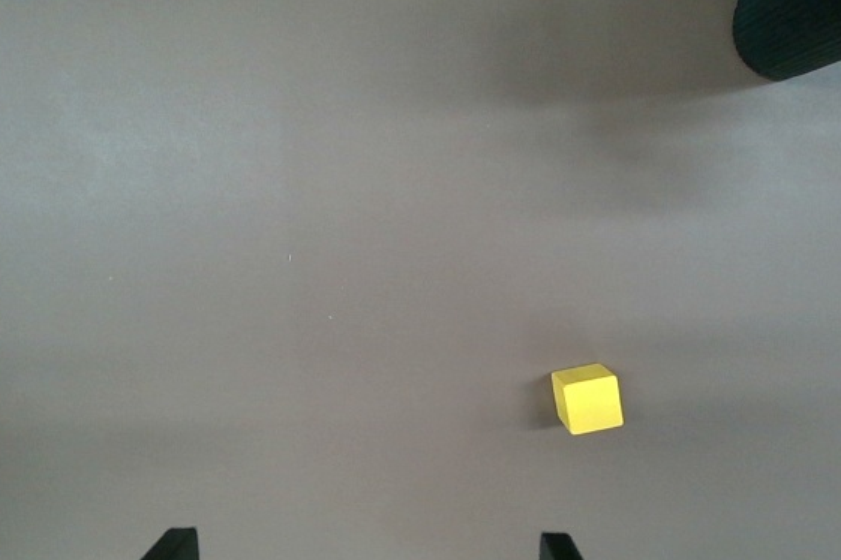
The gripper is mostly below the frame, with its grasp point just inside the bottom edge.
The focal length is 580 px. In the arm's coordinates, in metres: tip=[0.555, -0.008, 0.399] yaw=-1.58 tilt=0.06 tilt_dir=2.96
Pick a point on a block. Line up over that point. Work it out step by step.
Block: at (588, 400)
Spot straight below the gripper: (401, 326)
Offset right in the image ≈ 0.170 m
Offset up in the image ≈ -0.064 m
Image right, in the arm's axes = (cos(yaw), sin(yaw)) = (cos(-1.58), sin(-1.58)) = (-0.009, -1.000)
Image up, in the arm's axes = (-sin(yaw), cos(yaw)) = (1.000, -0.009)
Move = offset right × image right + offset up × image up = 0.170 × (-0.009, -1.000) + (-0.064) × (1.000, -0.009) = (-0.066, -0.169) m
Goal = tip + move = (0.555, -0.008) + (-0.066, -0.169) = (0.489, -0.177) m
Distance to move = √((-0.066)² + (-0.169)²) = 0.181 m
Lined up to begin with (within 0.02 m)? 0.181 ≥ 0.02, so no
